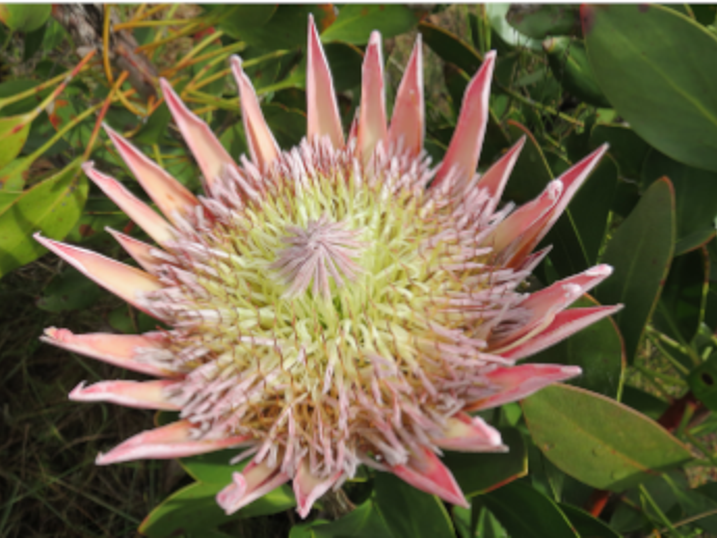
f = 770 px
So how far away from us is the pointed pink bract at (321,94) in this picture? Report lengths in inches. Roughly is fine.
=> 11 inches
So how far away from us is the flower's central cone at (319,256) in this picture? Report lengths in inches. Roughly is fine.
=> 10 inches
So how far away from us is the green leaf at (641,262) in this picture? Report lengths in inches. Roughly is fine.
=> 10 inches
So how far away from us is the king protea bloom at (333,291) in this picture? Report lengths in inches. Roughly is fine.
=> 11 inches
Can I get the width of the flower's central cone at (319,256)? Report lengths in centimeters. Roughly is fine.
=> 3 centimeters
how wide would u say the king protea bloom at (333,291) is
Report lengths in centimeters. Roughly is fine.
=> 19 centimeters
